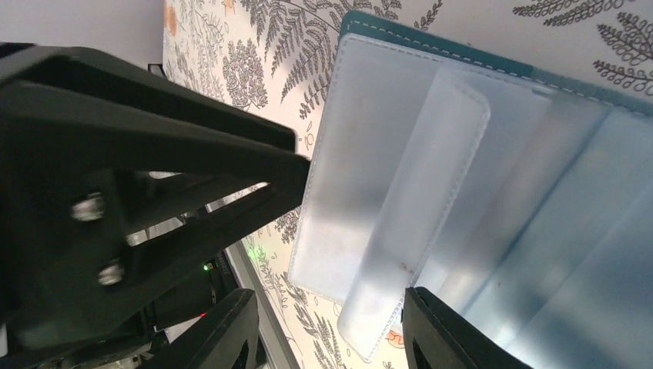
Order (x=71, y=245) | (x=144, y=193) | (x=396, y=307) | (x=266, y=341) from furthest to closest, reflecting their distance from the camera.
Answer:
1. (x=266, y=341)
2. (x=144, y=193)
3. (x=396, y=307)
4. (x=71, y=245)

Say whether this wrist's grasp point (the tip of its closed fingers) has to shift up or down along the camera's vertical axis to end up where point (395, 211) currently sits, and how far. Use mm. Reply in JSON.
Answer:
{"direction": "up", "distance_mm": 27}

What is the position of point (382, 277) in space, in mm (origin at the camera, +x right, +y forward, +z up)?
(16, 98, -27)

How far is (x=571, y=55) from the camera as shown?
80mm

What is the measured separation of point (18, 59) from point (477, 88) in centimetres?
12.2

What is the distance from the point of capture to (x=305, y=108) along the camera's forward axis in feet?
0.576

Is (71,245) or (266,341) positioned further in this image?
(266,341)

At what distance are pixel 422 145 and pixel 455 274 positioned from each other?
1.94 inches

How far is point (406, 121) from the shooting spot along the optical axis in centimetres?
8.6

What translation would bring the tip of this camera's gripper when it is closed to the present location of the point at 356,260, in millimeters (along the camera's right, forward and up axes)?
(8, 14, 10)

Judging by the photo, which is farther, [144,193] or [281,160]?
[144,193]

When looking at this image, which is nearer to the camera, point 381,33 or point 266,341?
point 381,33

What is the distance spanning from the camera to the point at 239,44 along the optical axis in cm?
22.5

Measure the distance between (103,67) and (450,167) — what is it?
0.105 metres

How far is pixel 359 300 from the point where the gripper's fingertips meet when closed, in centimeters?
1.3

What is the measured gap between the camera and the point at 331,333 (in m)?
0.192

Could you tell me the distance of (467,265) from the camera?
0.343 feet

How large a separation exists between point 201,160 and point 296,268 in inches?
2.20

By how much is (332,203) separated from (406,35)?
51 mm

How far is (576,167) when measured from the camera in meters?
0.080

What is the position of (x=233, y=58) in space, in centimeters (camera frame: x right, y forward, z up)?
(-6.8, 23.8, 9.4)

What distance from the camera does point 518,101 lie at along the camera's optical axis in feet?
0.260

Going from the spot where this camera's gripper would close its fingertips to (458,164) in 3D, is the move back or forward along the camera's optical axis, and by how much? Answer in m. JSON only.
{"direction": "back", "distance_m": 0.017}

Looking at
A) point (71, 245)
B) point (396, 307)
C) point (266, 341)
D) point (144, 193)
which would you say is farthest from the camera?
point (266, 341)

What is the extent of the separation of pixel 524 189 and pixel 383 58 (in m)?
0.052

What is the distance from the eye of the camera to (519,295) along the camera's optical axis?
0.097 m

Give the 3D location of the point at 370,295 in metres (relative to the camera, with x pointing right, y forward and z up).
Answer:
(0.013, 0.102, -0.033)
